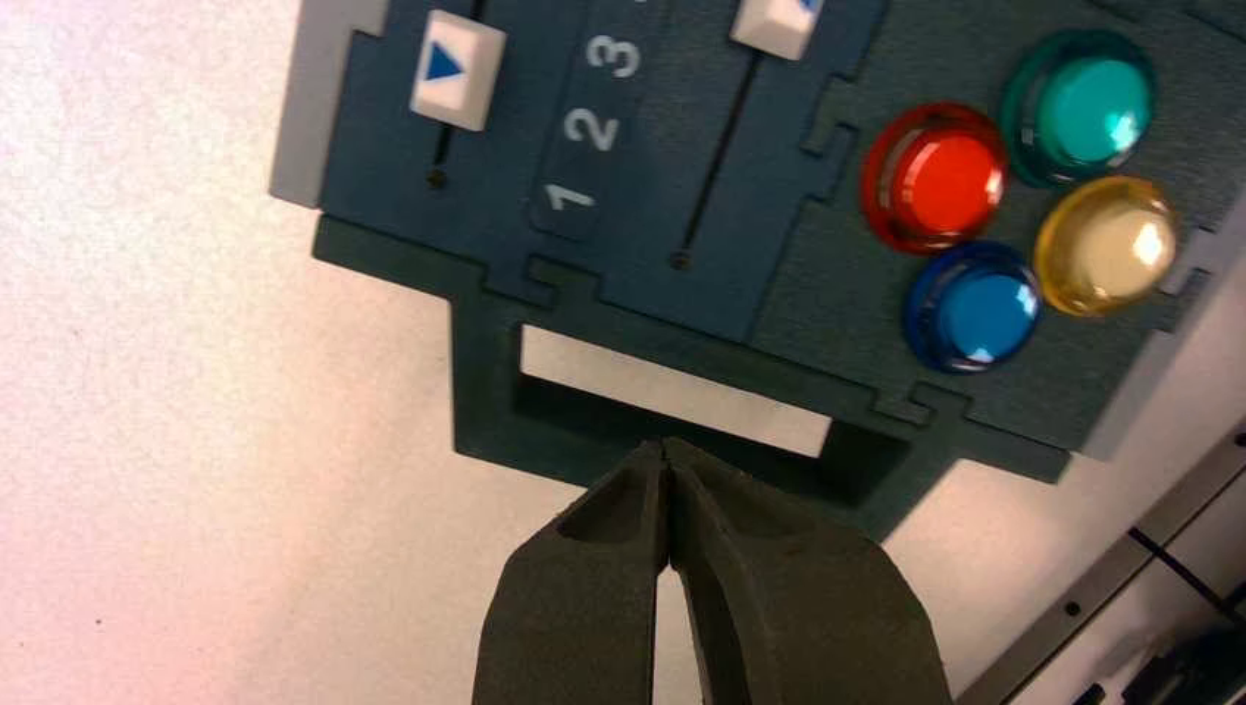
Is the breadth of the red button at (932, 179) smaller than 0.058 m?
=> yes
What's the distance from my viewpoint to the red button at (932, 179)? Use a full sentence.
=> The depth of the red button at (932, 179) is 0.139 m.
